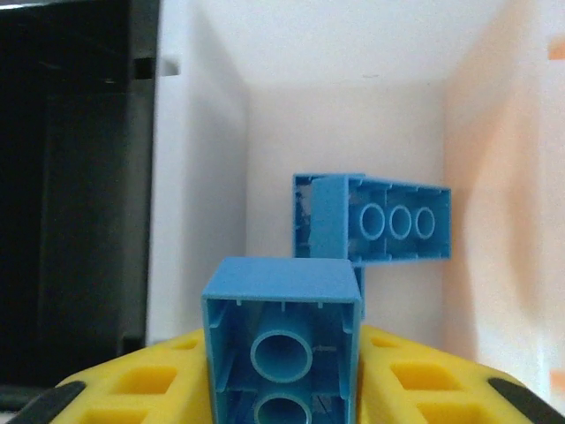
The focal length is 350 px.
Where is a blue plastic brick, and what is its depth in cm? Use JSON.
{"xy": [283, 317], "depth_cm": 7.2}
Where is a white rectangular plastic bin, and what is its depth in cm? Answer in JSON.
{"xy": [430, 92], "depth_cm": 16.9}
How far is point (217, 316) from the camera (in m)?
0.071
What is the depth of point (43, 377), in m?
0.164
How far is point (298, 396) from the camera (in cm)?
7.4
